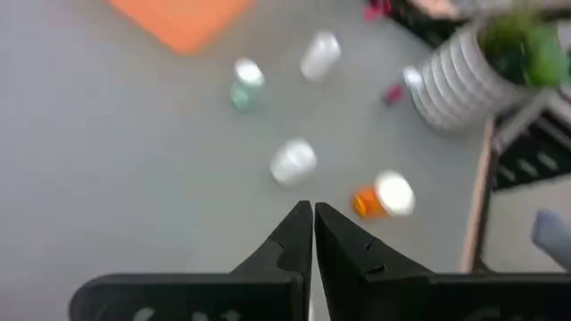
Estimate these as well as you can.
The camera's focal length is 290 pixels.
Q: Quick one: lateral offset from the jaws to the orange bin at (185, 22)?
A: left by 14.5 cm
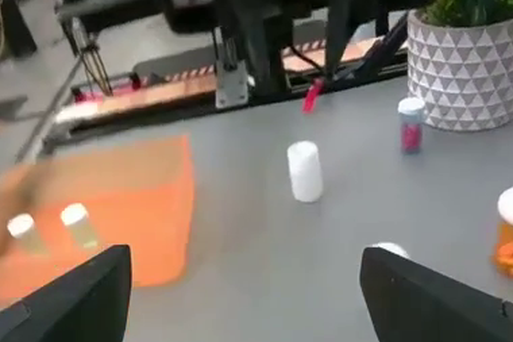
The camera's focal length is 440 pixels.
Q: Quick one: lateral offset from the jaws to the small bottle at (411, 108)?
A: right by 20.5 cm
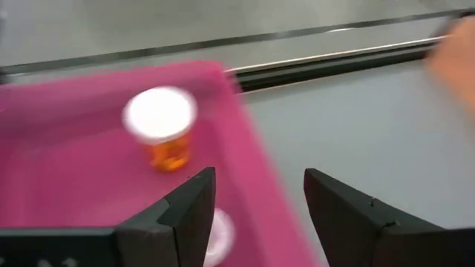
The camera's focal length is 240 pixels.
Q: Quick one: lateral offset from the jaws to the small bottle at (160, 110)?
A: left by 6.8 cm
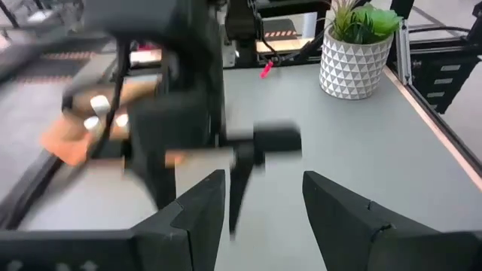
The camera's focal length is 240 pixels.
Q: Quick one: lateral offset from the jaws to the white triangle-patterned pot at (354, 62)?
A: right by 20.4 cm
